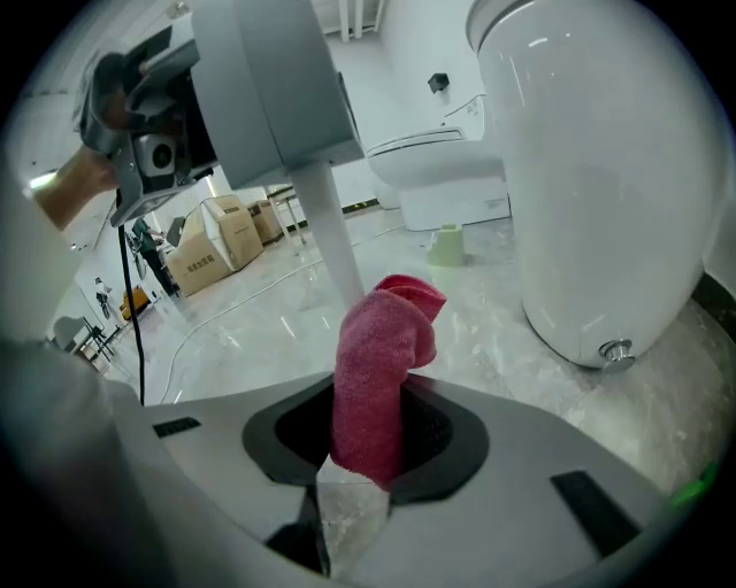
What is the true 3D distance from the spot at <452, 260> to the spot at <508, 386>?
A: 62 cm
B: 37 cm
B
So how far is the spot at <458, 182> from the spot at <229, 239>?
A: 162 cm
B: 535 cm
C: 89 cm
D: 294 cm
A
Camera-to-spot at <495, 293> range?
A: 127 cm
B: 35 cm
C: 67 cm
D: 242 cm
B
